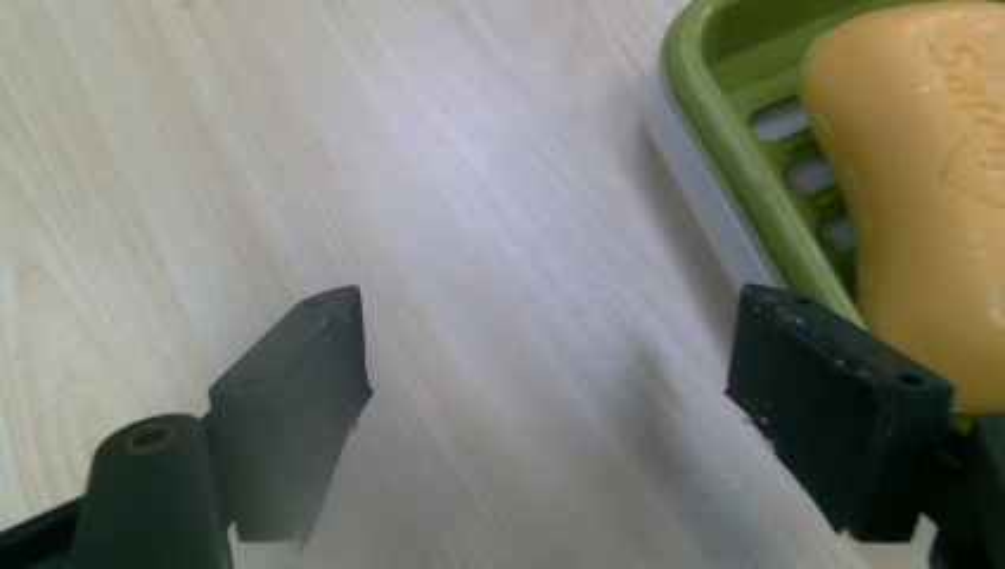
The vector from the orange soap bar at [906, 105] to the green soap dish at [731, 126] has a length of 3.6 centimetres.
